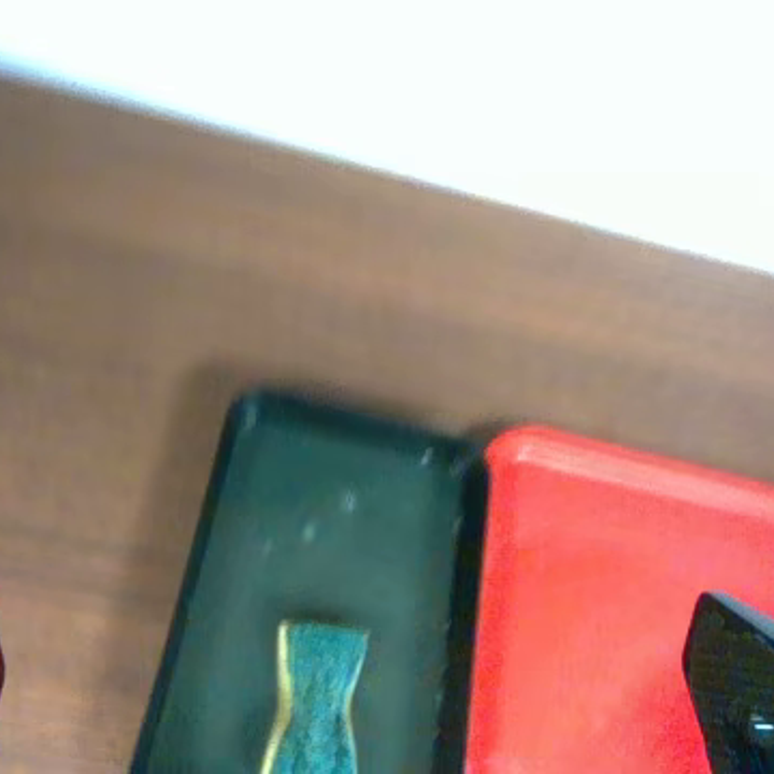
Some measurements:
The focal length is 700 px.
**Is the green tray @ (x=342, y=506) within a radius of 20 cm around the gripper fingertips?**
no

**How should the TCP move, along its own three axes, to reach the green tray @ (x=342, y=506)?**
left by 0.5 cm, down by 22.0 cm, forward by 33.7 cm

